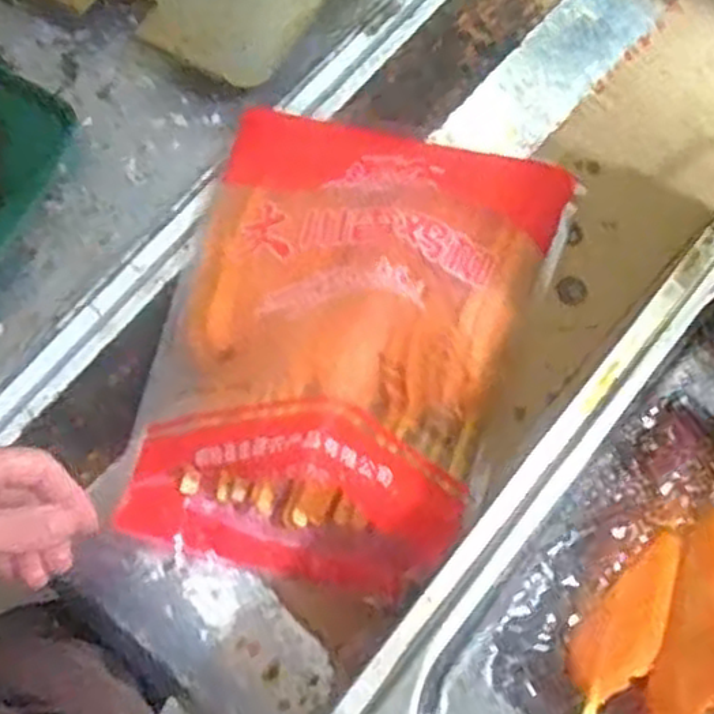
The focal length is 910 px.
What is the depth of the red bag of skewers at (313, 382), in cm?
60.2
